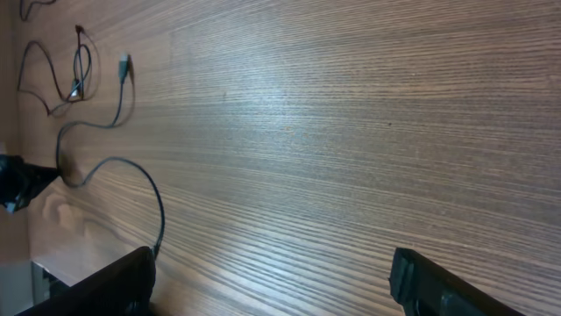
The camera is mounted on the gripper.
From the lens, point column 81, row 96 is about 54.9 centimeters away.
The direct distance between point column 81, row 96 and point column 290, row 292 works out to 53.1 centimeters.
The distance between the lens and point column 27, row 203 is 55.5 centimeters.
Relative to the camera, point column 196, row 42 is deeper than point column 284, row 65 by 6.7 centimeters.
